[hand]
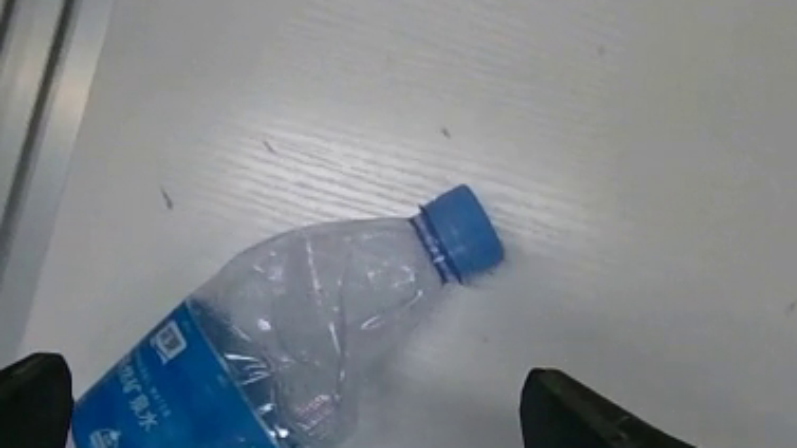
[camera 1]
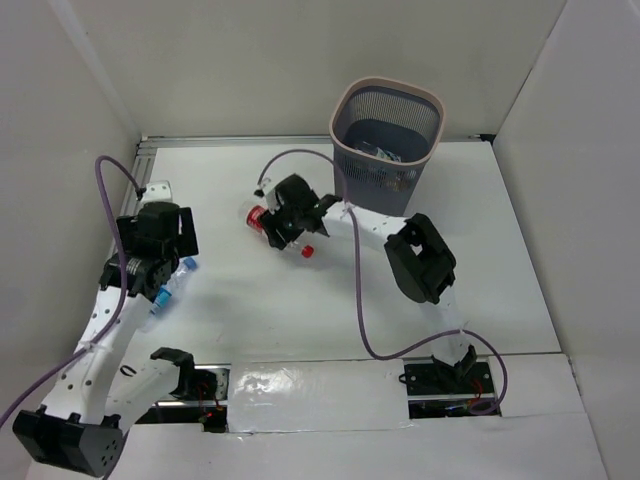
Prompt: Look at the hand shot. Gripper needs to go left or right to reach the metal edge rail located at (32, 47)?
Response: Left

